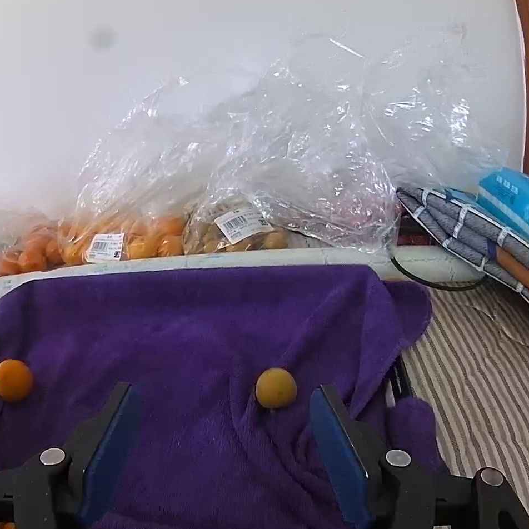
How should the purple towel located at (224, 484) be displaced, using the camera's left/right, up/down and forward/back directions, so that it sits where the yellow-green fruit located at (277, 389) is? 3.0 centimetres right, then 4.7 centimetres up, then 2.5 centimetres forward.
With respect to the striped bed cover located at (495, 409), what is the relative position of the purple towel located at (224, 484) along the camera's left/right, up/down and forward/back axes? 17.9 centimetres left, then 2.6 centimetres down, then 0.1 centimetres back.
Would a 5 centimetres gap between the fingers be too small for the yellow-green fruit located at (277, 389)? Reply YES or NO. NO.
